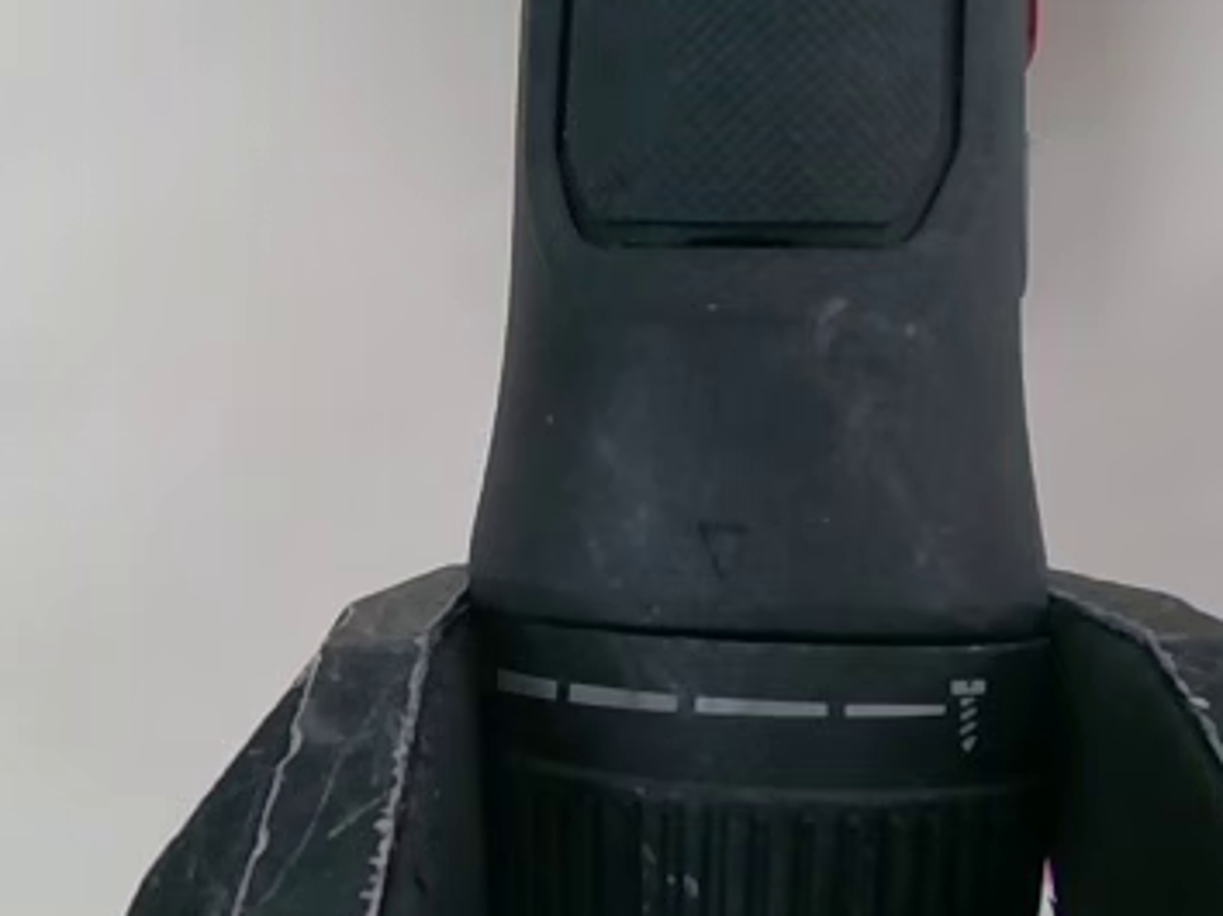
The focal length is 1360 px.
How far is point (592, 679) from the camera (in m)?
0.08
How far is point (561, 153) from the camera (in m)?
0.08
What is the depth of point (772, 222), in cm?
7.8
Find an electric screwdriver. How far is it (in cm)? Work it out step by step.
Location: (758, 568)
Opposite edges: (499, 418), (1024, 418)
Size in the image = 1024 - 499 = 525 px
Physical size ≈ 3.1 cm
Distance = focal length × physical size / size in the image = 1360 × 3.1 / 525 = 8.0 cm
